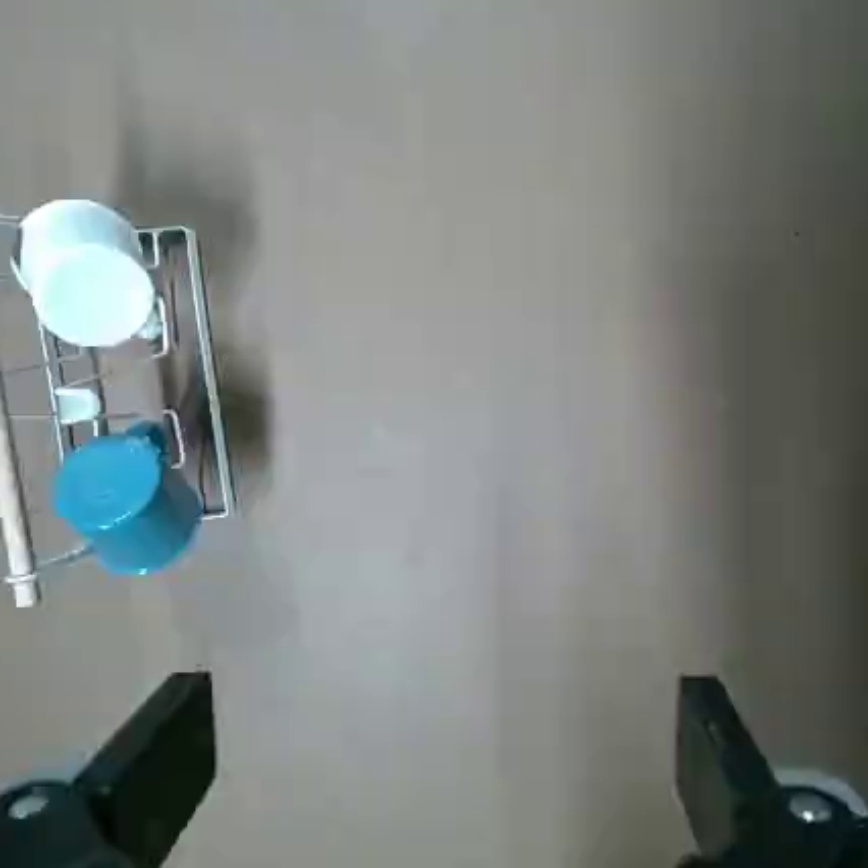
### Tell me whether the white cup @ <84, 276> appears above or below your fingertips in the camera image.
Above

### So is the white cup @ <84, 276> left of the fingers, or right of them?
Left

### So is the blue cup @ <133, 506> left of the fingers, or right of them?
Left

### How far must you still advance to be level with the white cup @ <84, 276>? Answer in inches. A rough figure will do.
Approx. 12 in

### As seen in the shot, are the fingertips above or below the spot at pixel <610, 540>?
Below

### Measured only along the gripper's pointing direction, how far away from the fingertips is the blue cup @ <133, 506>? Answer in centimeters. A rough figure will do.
Approx. 31 cm

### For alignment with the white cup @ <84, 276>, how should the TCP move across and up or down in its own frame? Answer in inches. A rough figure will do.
9 in to the left and 4 in up

